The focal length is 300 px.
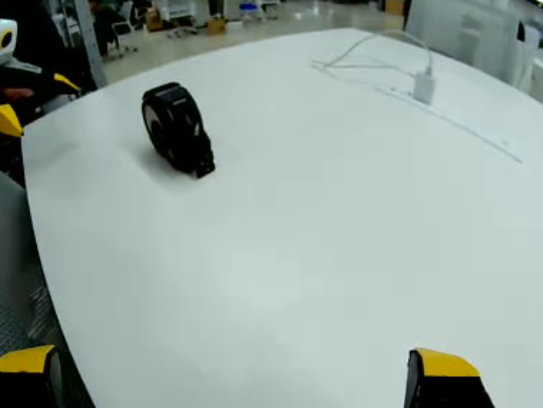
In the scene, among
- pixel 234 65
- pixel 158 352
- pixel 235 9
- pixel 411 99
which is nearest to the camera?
pixel 158 352

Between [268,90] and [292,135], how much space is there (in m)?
0.137

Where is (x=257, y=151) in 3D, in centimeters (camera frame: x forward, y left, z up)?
(32.4, 1.5, 5.7)

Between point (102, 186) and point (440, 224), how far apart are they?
1.107 ft

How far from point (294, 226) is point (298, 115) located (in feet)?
0.622

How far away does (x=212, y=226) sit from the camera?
24.6 cm

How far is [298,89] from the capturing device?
17.38 inches

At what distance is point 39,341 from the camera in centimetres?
18.0

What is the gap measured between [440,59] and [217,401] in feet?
2.720

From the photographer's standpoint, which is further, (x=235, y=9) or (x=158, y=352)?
(x=235, y=9)

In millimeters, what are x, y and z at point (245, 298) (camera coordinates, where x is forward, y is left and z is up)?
(200, 17, -65)

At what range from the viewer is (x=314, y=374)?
0.161 m

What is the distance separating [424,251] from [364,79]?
0.359 metres

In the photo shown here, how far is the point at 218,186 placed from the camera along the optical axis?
282mm

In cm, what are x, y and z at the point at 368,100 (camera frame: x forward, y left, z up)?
(41.7, -14.7, 15.1)

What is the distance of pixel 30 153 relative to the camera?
1.265ft

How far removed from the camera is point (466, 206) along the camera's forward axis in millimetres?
261

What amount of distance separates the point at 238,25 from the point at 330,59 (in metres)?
3.869

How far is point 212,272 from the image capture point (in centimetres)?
21.4

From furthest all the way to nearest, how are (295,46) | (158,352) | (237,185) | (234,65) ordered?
(295,46) > (234,65) > (237,185) > (158,352)

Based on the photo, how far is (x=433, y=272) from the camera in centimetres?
21.1

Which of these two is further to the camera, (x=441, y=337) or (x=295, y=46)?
(x=295, y=46)

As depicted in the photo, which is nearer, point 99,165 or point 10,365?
point 10,365
